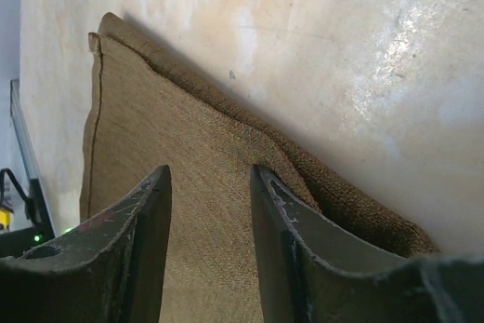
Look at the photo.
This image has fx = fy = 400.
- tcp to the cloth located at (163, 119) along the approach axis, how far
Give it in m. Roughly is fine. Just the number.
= 0.05
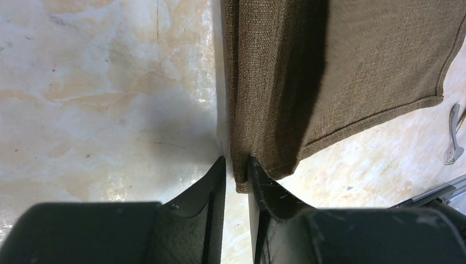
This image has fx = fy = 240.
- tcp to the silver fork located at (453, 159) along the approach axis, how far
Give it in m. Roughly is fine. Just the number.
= 0.14
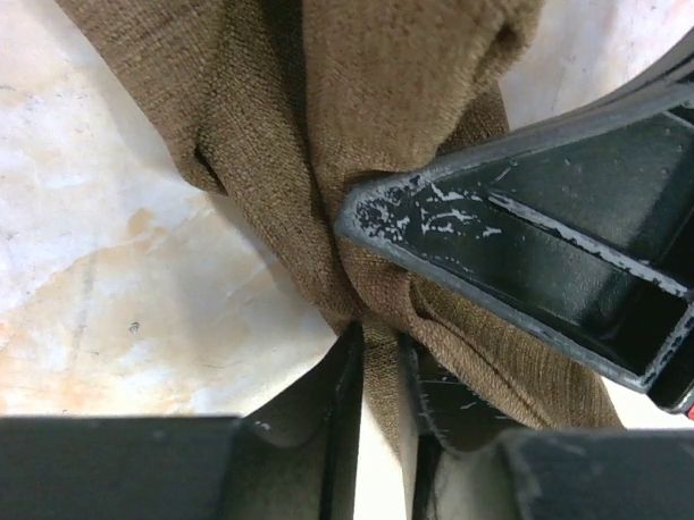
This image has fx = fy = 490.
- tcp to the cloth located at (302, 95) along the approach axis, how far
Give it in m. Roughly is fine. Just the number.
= 0.03
